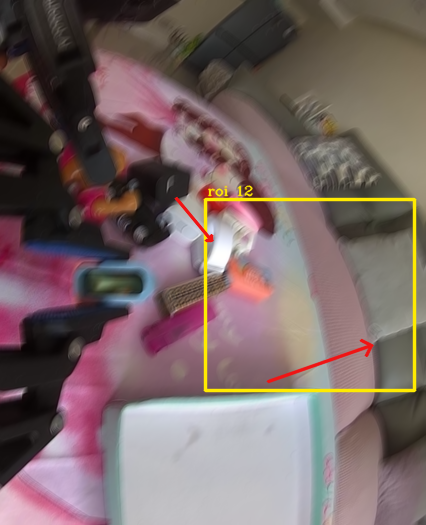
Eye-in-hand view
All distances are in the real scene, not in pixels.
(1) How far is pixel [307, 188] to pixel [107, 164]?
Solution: Roughly 40.3 inches
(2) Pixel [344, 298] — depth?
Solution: Roughly 23.3 inches
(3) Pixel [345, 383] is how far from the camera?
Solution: Roughly 16.6 inches
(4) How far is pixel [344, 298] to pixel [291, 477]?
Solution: Roughly 19.8 inches
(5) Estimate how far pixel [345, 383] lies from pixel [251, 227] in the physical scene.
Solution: Roughly 15.4 inches
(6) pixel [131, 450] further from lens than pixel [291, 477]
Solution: No
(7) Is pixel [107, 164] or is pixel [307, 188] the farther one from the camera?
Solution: Pixel [307, 188]
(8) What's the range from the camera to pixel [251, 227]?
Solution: Roughly 12.1 inches
